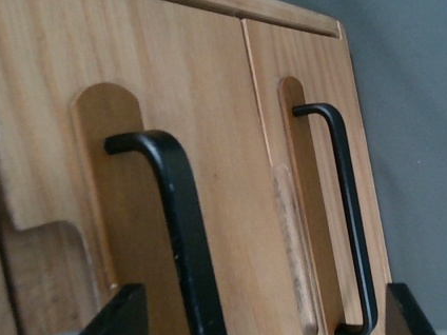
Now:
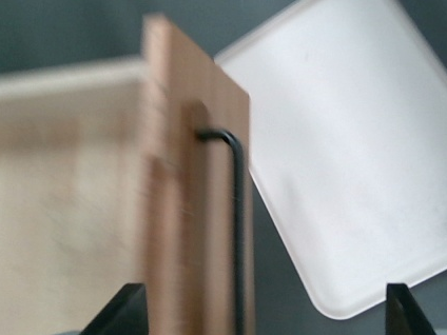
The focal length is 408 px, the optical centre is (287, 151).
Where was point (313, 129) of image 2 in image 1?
out of view
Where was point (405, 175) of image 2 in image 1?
out of view
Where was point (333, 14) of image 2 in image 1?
out of view
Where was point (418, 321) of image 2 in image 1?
on the gripper
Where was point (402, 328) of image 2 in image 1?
on the gripper
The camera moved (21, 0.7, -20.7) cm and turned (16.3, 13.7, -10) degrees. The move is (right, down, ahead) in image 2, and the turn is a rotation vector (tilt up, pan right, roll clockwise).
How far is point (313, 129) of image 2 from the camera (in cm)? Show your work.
In image 1: out of view, so can't triangulate
Depth ≈ 53.4 cm
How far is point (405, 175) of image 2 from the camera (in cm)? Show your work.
In image 1: out of view, so can't triangulate
Depth ≈ 49.0 cm
